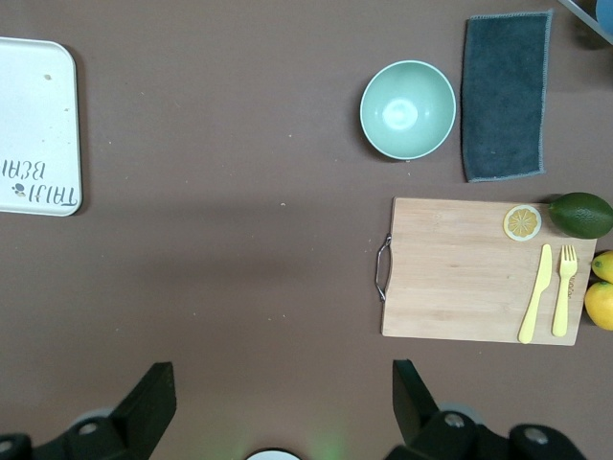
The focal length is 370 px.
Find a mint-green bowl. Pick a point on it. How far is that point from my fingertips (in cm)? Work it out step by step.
Where the fingertips would meet: pixel (284, 366), depth ≈ 16.4 cm
Mint-green bowl: pixel (407, 107), depth ≈ 55.6 cm
Ahead = object depth - fingertip depth = 55.6 - 16.4 = 39.2 cm
Right of the fingertips ≈ 16.0 cm
Down from the fingertips ≈ -24.6 cm
Distance = √(ahead² + right² + down²) = √(39.2² + 16.0² + (-24.6)²) = 49.0 cm
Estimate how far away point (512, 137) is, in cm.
56.7
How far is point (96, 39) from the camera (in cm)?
55.4
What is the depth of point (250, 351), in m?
0.65
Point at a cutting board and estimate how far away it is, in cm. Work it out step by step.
Position in the image: (461, 283)
Opposite edges: (390, 266), (588, 276)
Span in pixels = √((588 - 390)² + (276 - 266)²) = 198 px
Actual span ≈ 32.5 cm
Distance from the camera = focal length × actual span / span in pixels = 370 × 32.5 / 198 = 60.7 cm
